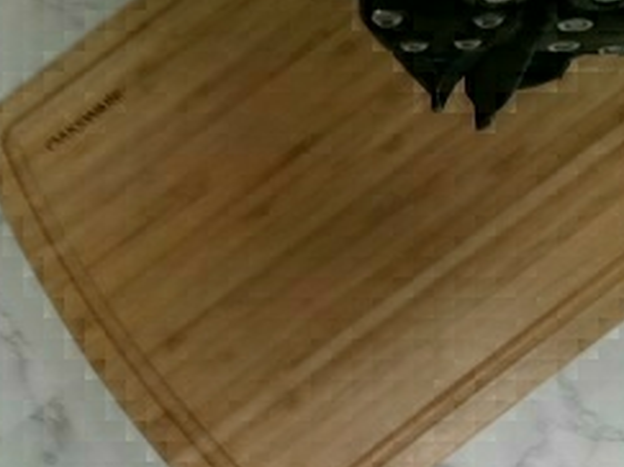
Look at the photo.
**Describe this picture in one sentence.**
An empty wooden cutting board lies at an angle on a pale marbled surface, with a dark gripper reaching in at the top right.

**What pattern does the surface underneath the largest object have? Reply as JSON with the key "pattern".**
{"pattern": "marbled, with grey veins"}

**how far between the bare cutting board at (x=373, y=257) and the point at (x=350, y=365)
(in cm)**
5.5 cm

